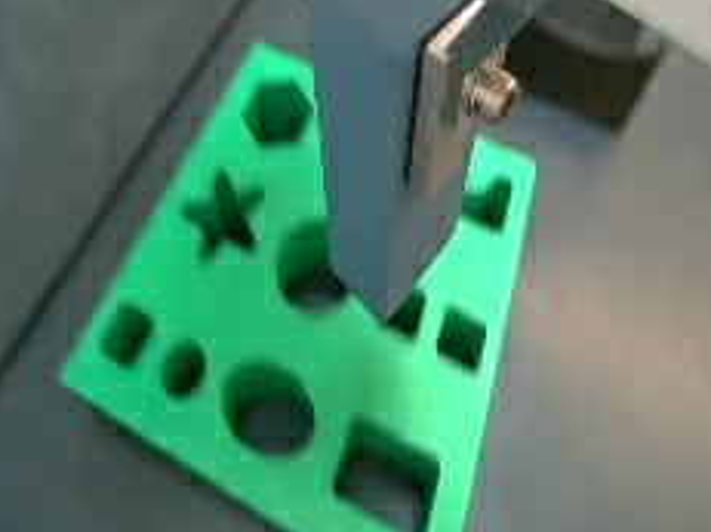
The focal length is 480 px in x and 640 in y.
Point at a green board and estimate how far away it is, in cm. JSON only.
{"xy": [229, 324], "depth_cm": 28.7}
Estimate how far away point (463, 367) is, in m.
0.32
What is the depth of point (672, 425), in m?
0.32
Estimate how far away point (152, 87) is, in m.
0.41
